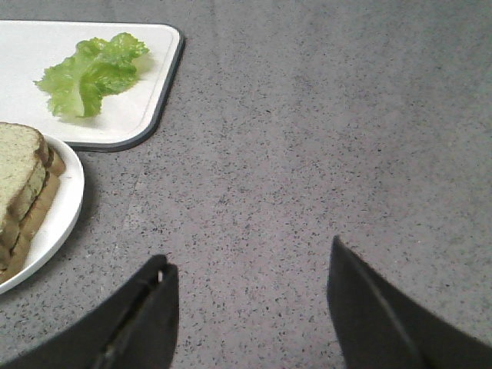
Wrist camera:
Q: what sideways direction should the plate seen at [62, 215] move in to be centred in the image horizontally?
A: right
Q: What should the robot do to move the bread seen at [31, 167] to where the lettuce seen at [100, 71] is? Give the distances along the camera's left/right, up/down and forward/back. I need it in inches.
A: right: 0.5 inches, up: 4.4 inches, forward: 4.6 inches
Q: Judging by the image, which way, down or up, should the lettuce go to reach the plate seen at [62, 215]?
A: down
